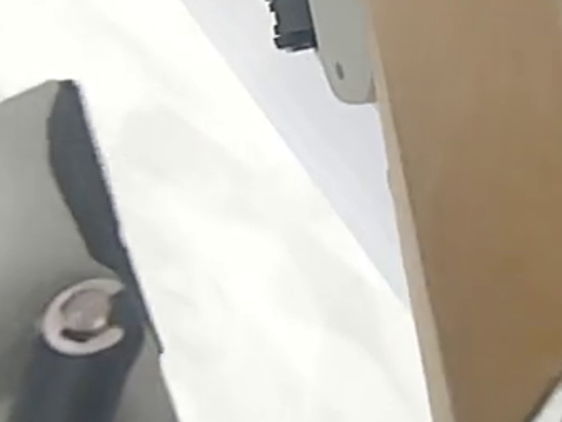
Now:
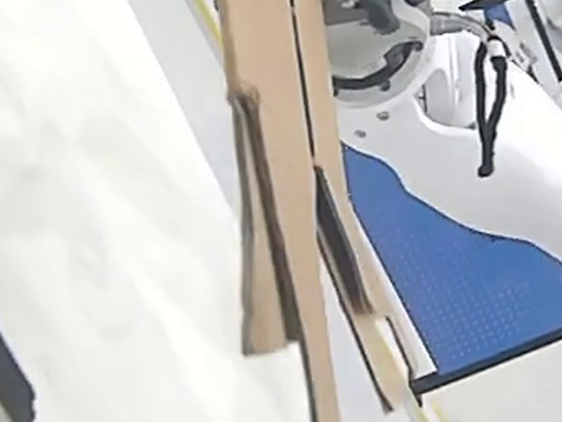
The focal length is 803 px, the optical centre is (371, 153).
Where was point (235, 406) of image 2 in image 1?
[319, 355]
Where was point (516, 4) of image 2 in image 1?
out of view
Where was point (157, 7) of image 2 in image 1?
out of view
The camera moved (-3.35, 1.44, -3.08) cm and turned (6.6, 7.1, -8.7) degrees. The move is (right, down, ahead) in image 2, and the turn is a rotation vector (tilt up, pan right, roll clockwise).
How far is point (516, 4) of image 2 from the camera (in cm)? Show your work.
Same point in image 1: out of view, so can't triangulate
Estimated depth ≈ 310.4 cm
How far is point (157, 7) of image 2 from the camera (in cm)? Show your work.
Same point in image 1: out of view, so can't triangulate
Estimated depth ≈ 261.8 cm
